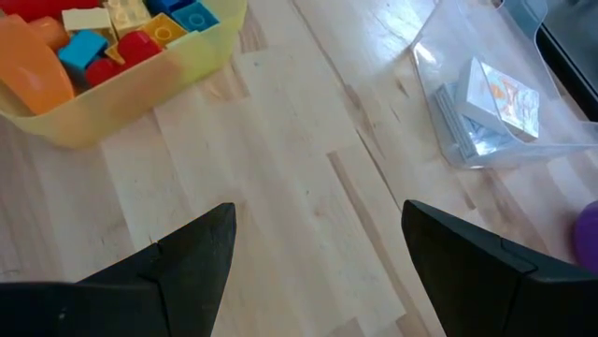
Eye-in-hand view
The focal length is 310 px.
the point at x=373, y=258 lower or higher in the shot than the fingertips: Lower
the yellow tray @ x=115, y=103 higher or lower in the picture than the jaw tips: Higher
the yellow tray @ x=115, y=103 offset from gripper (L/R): Left: 13.8cm
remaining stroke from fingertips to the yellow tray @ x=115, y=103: 11.8cm
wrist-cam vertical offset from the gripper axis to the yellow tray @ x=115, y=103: Up: 2.3cm
